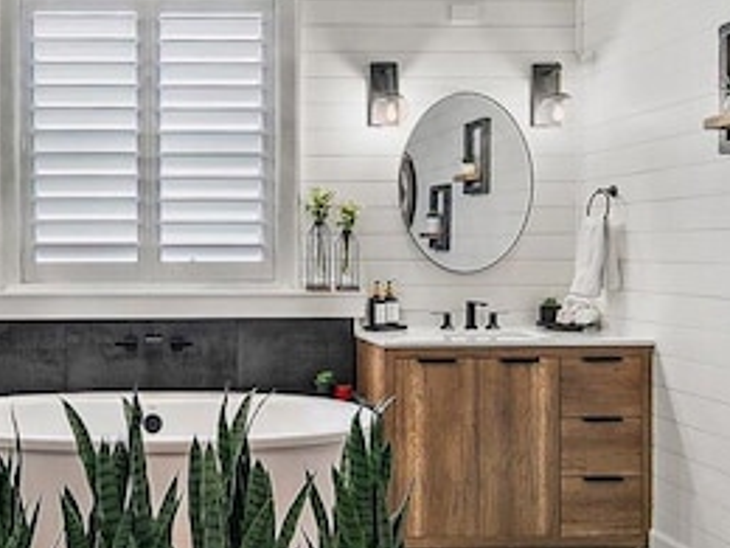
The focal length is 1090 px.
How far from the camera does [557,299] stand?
501cm

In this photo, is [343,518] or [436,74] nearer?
[343,518]

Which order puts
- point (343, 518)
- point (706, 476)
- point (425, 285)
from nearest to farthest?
point (343, 518), point (706, 476), point (425, 285)

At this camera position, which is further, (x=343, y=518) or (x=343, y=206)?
(x=343, y=206)

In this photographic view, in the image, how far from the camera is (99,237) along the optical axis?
15.0 feet

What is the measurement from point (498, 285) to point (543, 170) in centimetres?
55

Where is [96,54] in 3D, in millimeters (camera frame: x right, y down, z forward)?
(-1150, -947, 4560)

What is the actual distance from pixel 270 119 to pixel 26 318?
1.37 m

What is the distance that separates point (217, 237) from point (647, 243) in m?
1.73

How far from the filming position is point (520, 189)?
502 centimetres

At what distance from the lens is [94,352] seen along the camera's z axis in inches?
176

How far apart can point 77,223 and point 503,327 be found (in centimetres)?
191

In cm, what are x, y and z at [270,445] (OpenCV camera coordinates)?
(-30, 53, 340)

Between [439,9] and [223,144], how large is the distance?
1128 mm

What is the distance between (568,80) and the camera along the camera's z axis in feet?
16.7

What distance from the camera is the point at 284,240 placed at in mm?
4791

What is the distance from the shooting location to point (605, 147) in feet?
16.0

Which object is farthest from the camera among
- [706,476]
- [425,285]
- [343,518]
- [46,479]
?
[425,285]

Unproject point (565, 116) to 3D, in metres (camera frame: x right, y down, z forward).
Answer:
(0.86, -0.70, 5.05)

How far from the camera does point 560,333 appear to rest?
4.69 meters

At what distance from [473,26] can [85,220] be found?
6.26 ft

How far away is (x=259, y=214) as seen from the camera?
15.6 ft

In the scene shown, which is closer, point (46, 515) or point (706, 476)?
point (46, 515)
